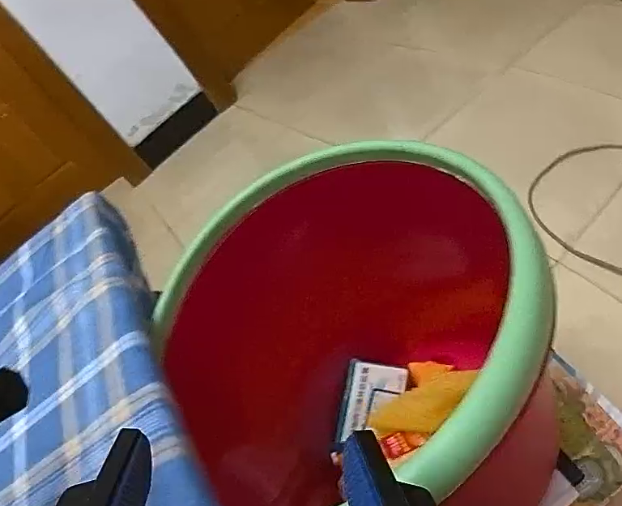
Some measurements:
The distance between the lens and point (112, 192) is 1.94 m.
In this image, the depth of point (17, 27) is roughly 1.39 m.
The image puts point (29, 85) at a depth of 1.66 m.
In camera coordinates, point (19, 285) has a depth of 0.40 m.
Seen from the camera, point (83, 161) lies at a depth of 1.92 m.
Checking point (65, 335) against point (365, 51), the one with less depth is point (65, 335).
